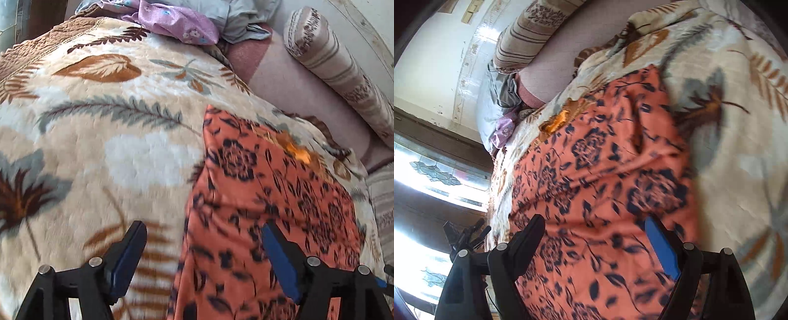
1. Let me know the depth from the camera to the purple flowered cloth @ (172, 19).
37.3 cm
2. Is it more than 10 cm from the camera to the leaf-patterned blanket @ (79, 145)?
yes
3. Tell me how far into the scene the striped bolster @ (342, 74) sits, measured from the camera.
39.8 cm
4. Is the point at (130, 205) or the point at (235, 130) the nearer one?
the point at (130, 205)
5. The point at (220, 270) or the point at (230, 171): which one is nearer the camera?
the point at (220, 270)
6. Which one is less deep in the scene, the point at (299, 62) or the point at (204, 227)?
the point at (204, 227)
